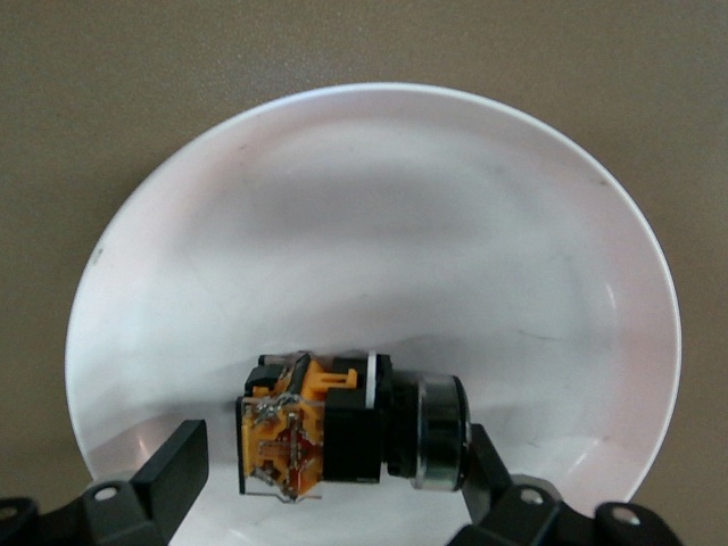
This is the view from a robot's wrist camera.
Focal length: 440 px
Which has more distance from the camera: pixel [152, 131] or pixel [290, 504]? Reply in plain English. Looks like pixel [290, 504].
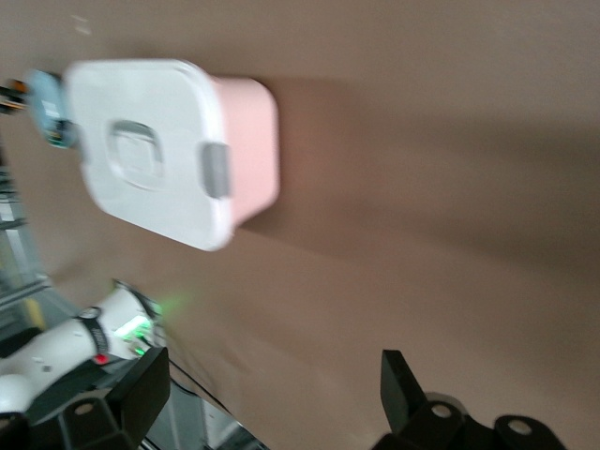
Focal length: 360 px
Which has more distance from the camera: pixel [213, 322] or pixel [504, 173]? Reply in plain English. Looks like pixel [213, 322].
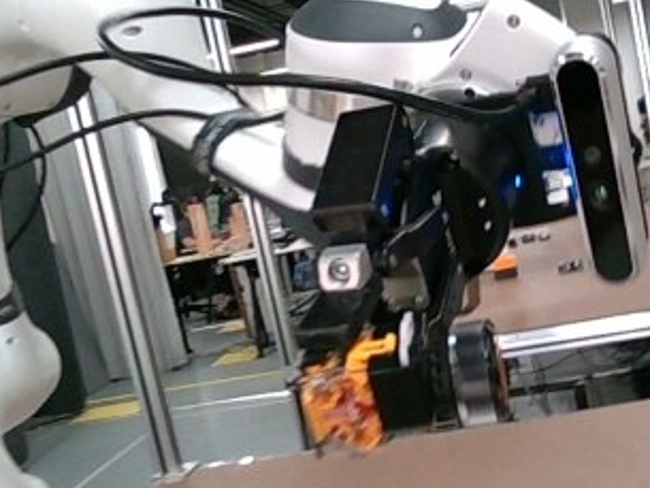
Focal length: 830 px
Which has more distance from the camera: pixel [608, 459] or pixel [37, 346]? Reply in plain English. Looks like pixel [608, 459].
